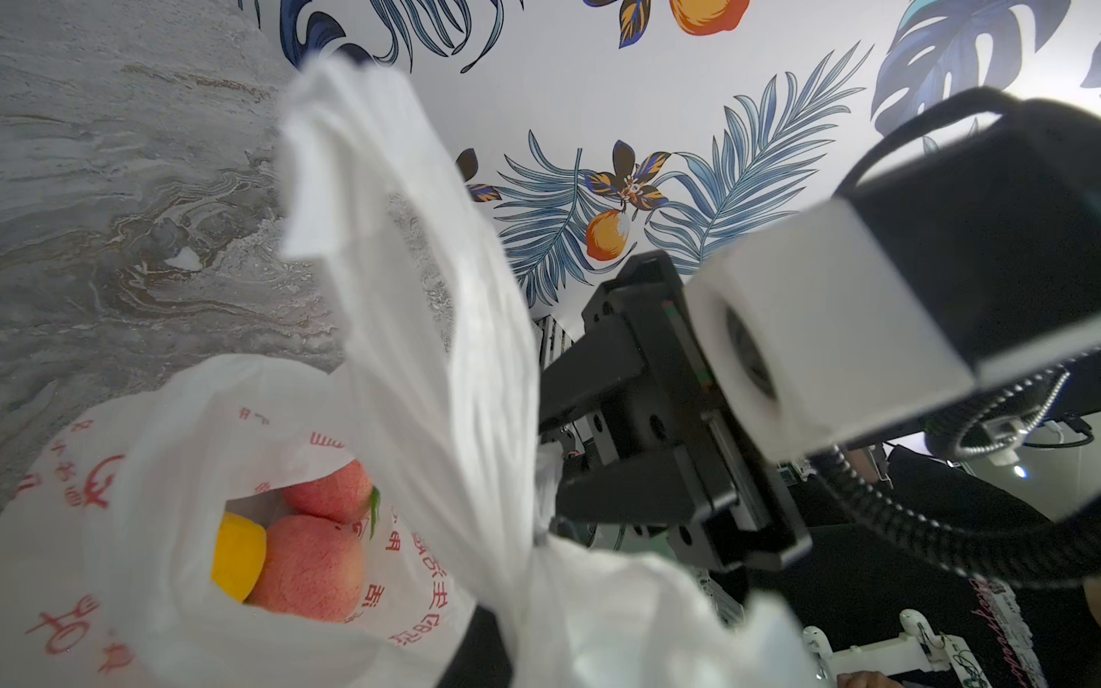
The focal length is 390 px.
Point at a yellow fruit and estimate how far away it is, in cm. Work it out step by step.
Position in the image: (605, 235)
Edges: (607, 210), (607, 260)
Apparent span = 260 − 210 = 50 px
True span ≈ 7.7 cm
Depth = focal length × true span ÷ apparent span = 390 × 7.7 ÷ 50 = 60.1 cm
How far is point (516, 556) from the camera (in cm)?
8.0
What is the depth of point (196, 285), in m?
0.29
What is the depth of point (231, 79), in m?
0.39
